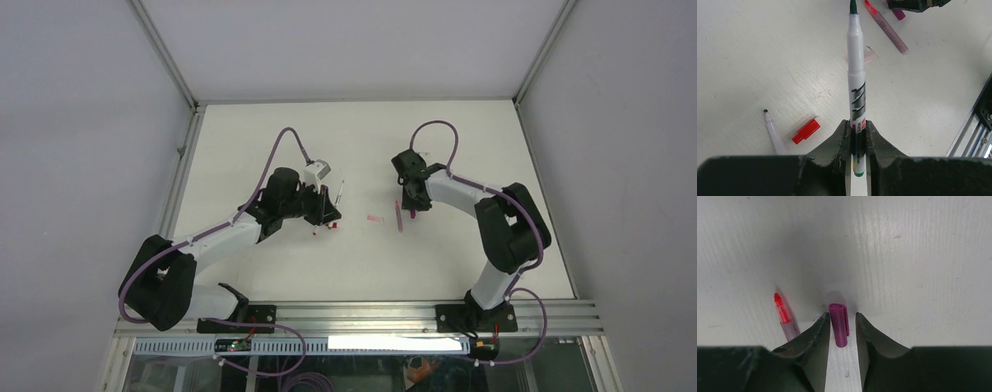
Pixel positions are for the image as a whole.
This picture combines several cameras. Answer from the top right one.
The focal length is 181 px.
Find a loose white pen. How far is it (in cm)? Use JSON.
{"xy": [774, 134], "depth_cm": 19.8}
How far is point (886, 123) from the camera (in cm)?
27.1
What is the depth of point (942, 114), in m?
0.331
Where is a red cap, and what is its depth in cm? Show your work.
Pixel: (806, 131)
Edges: (793, 141), (816, 121)
Span in pixels = sqrt((816 - 793)^2 + (141 - 121)^2) = 30 px
Physical span: about 3.3 cm
Depth = focal length * physical span / span in pixels = 181 * 3.3 / 30 = 19.9 cm
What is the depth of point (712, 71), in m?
0.179
